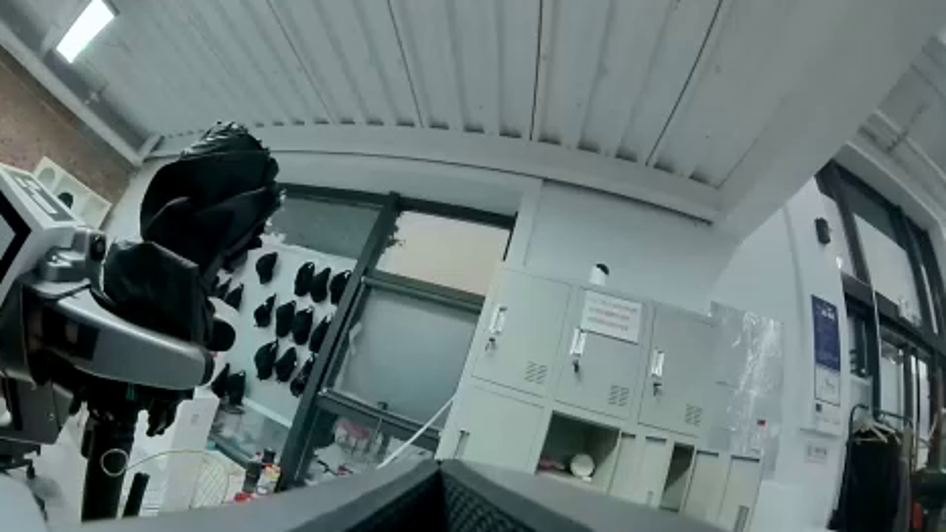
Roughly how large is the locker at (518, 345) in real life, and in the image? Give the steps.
True span ≈ 39.2 cm
Endpoints: (509, 386), (534, 280)
Span in pixels = sqrt((534 - 509)^2 + (386 - 280)^2) = 109 px
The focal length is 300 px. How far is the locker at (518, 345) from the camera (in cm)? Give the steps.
Distance = focal length * true span / span in pixels = 300 * 39.2 / 109 = 107.9 cm
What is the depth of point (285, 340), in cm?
201.3
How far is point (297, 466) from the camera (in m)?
1.739
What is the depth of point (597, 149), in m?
1.640
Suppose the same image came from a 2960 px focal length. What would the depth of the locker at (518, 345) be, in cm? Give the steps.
Distance = focal length * true span / span in pixels = 2960 * 39.2 / 109 = 1064.5 cm
